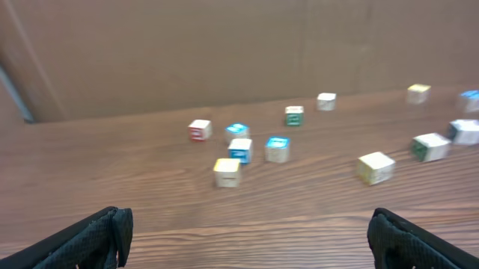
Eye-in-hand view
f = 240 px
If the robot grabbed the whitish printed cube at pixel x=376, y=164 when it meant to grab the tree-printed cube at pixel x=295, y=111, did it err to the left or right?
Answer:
Right.
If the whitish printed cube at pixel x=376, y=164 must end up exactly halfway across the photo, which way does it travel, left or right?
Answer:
Left.
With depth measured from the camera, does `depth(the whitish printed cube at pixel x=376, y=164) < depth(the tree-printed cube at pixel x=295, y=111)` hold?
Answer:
Yes.
